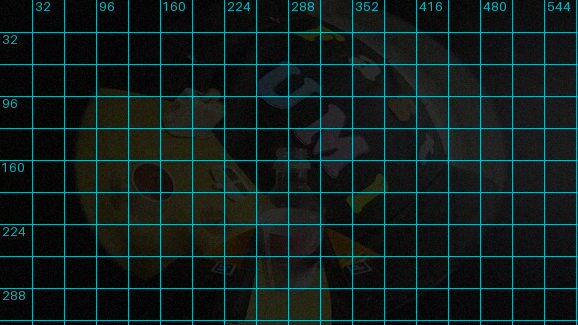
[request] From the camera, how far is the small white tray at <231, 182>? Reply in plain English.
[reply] From where the picture was taken, the small white tray at <231, 182> is about 18.5 inches away.
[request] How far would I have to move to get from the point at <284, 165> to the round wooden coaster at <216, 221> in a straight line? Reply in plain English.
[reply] Measured point to point, the point at <284, 165> and the round wooden coaster at <216, 221> are 11.8 inches apart.
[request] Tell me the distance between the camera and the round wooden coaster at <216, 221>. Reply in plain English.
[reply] The z-distance from the camera to the round wooden coaster at <216, 221> is 11.9 inches.
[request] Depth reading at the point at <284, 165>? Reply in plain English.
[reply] The point at <284, 165> sits 4.5 inches from the camera.
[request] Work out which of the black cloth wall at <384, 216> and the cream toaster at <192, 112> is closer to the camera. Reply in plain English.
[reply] Out of the black cloth wall at <384, 216> and the cream toaster at <192, 112>, closest to the camera is the cream toaster.
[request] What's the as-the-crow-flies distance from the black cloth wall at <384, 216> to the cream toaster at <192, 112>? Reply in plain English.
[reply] Straight-line distance, the black cloth wall at <384, 216> to the cream toaster at <192, 112>: 46.5 inches.
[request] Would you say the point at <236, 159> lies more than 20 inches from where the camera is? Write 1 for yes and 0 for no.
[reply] 1
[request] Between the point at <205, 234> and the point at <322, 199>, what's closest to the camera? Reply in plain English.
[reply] When the point at <205, 234> and the point at <322, 199> are compared by distance to the camera, the closer is the point at <205, 234>.
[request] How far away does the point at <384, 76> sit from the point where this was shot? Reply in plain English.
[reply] Measured from the camera, the point at <384, 76> is 26.7 inches away.
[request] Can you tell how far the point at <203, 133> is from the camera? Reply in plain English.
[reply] The camera's distance to the point at <203, 133> comes out to 20.6 inches.
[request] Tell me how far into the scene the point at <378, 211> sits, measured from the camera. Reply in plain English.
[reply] Along the camera's viewing axis, the point at <378, 211> is 31.7 inches out.
